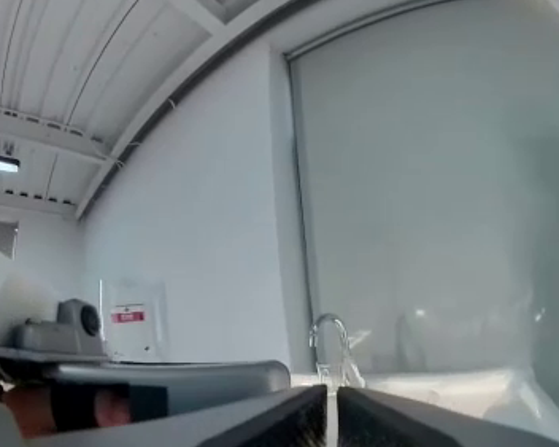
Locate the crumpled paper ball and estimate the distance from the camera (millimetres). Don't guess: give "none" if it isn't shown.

none

Could you figure out which of the spot at pixel (218, 132) and the spot at pixel (507, 102) is farther away?

The spot at pixel (218, 132) is more distant.

Say the depth of the faucet. Don't guess: give "none" if it isn't shown.

594 mm from the camera.

What's nearer the camera in this picture, the spot at pixel (369, 229) or the spot at pixel (126, 330)?

The spot at pixel (369, 229) is nearer the lens.

